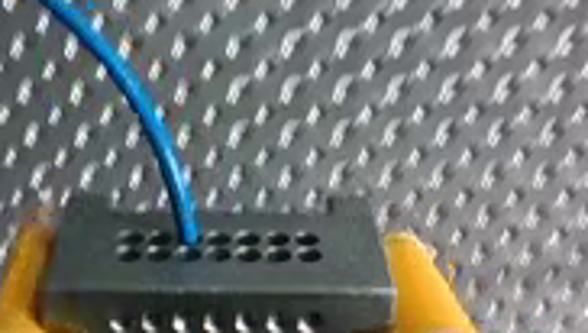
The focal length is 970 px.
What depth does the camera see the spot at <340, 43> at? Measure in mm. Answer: It's roughly 357 mm from the lens.
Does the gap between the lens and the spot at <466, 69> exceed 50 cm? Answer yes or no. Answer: no
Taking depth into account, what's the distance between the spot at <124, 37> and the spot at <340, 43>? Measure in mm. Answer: Best guess: 80 mm.
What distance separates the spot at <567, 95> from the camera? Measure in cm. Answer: Maybe 37.6 cm.
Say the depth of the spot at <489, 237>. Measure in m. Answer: Close to 0.412 m.
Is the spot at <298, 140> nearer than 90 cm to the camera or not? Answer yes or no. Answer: yes
